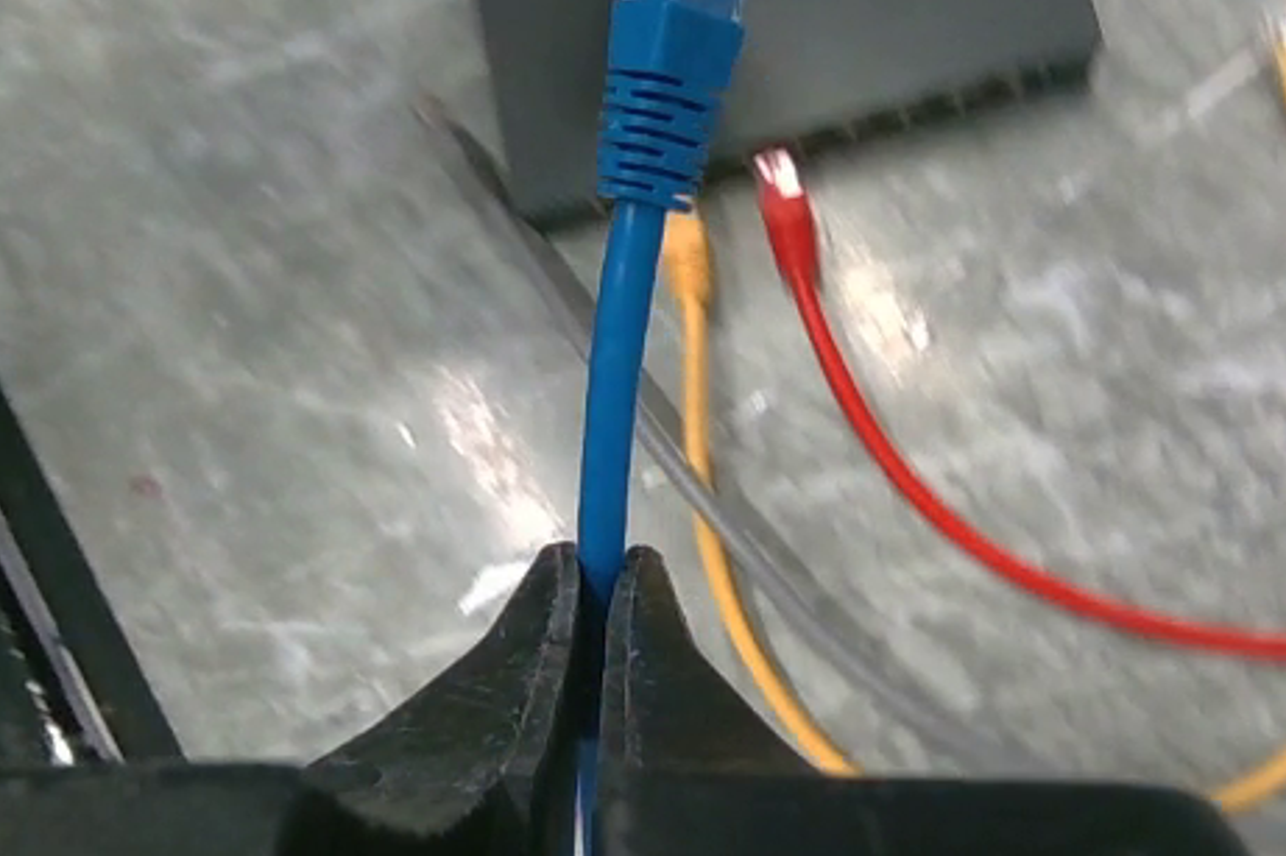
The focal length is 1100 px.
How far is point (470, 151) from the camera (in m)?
0.336
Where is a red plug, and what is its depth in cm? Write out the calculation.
Position in the image: (790, 221)
Edges: (770, 152), (808, 289)
Size in pixels = √((808 − 770)² + (289 − 152)²) = 142 px
True size ≈ 3.8 cm
Distance = focal length × true size ÷ size in pixels = 1100 × 3.8 ÷ 142 = 29.4 cm
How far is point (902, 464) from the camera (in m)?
0.290
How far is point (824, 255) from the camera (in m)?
0.308
